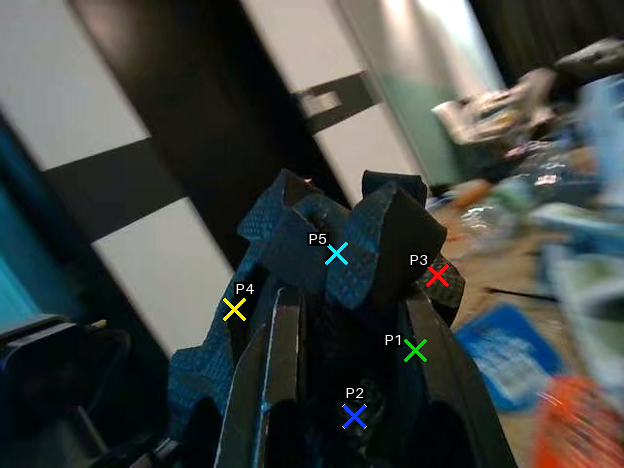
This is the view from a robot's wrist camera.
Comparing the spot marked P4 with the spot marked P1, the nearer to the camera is the spot marked P1.
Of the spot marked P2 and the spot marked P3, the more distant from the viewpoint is the spot marked P3.
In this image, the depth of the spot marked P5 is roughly 0.089 m.
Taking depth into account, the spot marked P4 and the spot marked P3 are 0.063 m apart.
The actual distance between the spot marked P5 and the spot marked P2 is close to 0.036 m.
